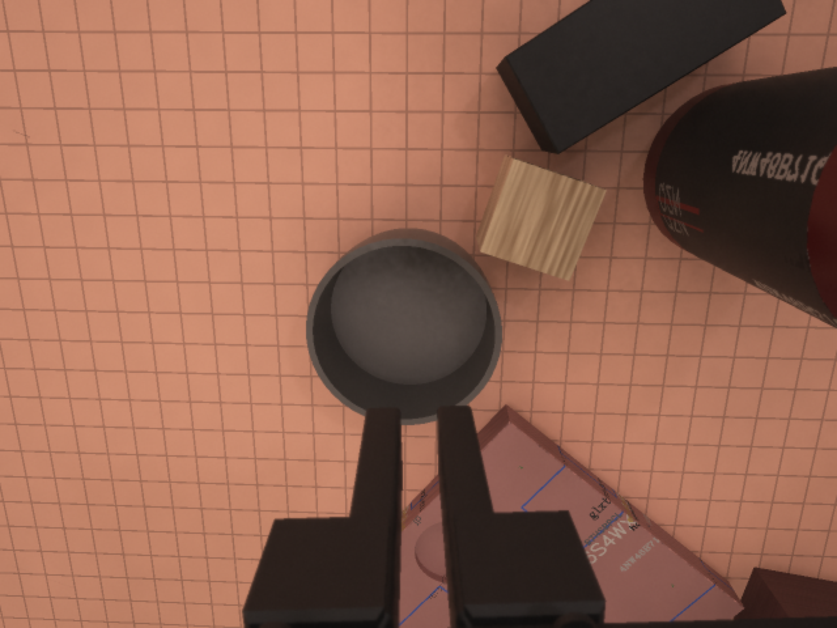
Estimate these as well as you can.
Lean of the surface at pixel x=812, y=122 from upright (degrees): 0
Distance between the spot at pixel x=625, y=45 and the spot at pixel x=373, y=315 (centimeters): 13.9
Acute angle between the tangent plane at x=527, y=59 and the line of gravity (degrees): 90
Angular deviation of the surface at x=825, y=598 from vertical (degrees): 0
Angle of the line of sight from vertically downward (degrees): 17
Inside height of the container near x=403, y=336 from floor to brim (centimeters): 3.1
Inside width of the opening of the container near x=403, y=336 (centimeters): 6.9
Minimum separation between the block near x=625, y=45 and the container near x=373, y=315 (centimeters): 4.8
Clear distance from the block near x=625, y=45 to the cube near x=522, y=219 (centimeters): 0.6
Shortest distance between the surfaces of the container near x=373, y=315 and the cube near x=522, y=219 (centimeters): 0.6
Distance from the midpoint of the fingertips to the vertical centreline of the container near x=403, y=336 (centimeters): 1.3
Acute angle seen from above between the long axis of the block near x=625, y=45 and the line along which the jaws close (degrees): 31
